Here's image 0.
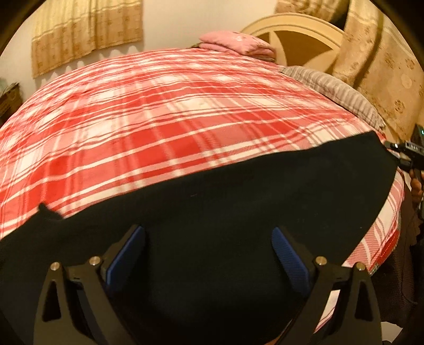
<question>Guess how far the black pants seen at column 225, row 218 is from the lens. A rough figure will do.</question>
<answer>5 inches</answer>
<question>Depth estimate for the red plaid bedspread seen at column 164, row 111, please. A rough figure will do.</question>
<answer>9 inches</answer>
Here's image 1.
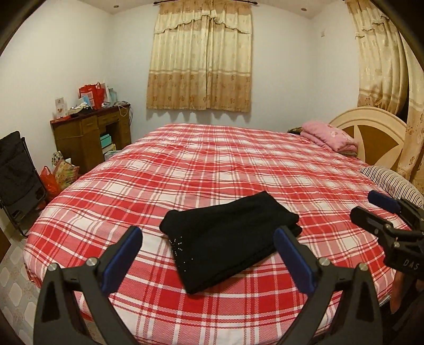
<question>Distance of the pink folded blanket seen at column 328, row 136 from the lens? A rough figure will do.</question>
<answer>43 inches</answer>
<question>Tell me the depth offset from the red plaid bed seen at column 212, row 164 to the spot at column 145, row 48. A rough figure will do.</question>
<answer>43 inches</answer>
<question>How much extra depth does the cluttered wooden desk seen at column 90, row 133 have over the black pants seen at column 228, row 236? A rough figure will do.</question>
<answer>44 inches</answer>
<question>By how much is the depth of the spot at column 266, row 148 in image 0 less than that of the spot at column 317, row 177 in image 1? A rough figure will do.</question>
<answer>17 inches</answer>
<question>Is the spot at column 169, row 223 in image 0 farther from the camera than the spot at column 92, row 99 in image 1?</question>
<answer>no</answer>
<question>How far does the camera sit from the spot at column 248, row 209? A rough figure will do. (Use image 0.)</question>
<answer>6 inches</answer>
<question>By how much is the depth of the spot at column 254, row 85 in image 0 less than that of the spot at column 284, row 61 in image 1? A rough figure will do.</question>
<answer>53 inches</answer>
